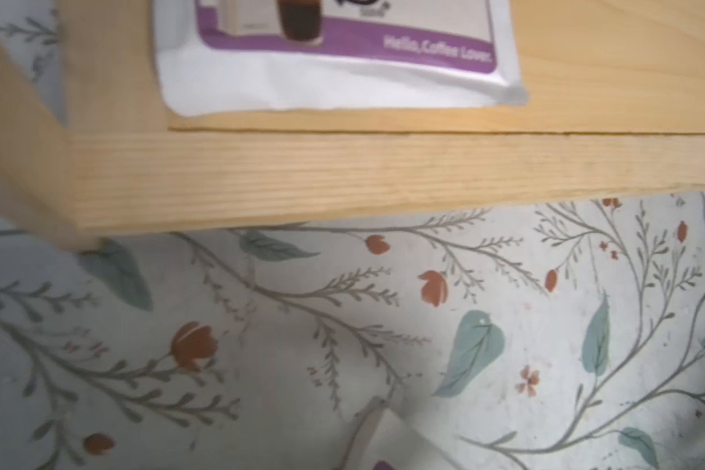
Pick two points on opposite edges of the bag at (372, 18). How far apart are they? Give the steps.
Actual size ≈ 9.6 cm
Edge pixels: (153, 26), (509, 14)
Size in pixels = √((509 − 153)² + (26 − 14)²) = 356 px
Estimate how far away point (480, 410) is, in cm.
13.2
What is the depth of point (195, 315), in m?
0.10
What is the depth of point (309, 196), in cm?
9.5
